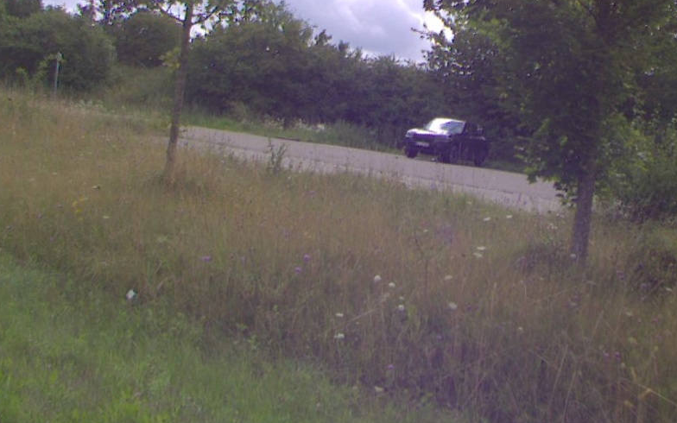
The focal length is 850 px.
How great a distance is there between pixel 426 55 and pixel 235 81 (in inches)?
363

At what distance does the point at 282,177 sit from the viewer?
14.4 m

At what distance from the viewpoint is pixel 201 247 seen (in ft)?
26.3

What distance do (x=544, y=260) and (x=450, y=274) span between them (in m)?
1.15

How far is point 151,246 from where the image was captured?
27.4 ft

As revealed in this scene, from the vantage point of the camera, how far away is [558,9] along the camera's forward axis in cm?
831

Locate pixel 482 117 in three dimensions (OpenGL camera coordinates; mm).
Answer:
(6587, 4121, -38307)

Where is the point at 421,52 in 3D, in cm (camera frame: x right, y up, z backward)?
(398, 730, -3991)

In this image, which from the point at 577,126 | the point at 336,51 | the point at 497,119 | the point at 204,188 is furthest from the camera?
the point at 336,51

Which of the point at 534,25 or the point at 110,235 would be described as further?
the point at 110,235

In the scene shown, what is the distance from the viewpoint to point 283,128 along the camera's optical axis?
35066 mm

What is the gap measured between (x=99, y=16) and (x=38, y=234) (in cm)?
4574

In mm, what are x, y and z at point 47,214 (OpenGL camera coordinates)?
(-2915, -13, -8898)

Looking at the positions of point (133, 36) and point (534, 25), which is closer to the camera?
point (534, 25)

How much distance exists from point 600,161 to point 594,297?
5.28 feet

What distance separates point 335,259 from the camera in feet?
26.5

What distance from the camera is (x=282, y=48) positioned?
41.3m

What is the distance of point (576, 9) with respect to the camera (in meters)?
8.37

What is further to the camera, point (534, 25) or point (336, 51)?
point (336, 51)

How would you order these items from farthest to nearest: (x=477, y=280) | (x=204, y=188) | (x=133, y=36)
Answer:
(x=133, y=36) > (x=204, y=188) > (x=477, y=280)

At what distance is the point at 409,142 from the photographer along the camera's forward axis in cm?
3062

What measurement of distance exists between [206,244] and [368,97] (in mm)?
32548

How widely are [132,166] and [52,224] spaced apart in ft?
4.75
